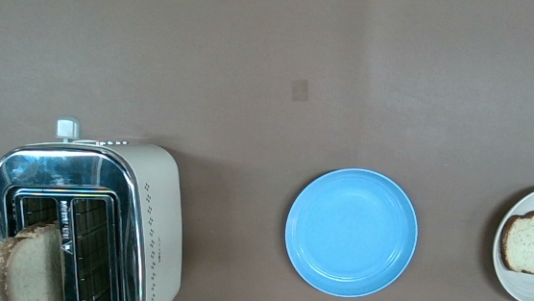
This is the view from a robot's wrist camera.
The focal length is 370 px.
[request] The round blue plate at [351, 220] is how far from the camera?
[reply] 22.4in
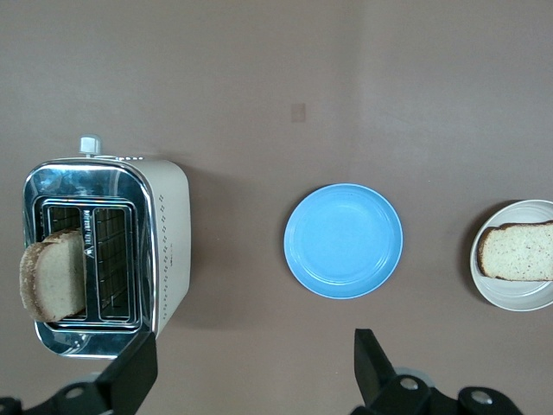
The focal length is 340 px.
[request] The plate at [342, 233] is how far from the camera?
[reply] 22.5in
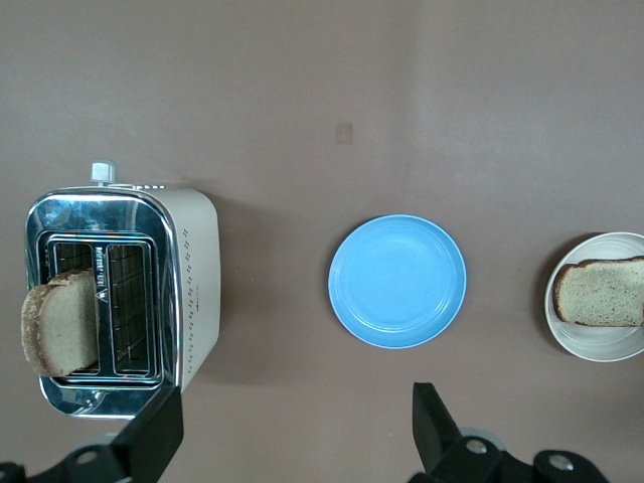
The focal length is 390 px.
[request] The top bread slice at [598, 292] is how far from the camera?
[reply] 22.3in
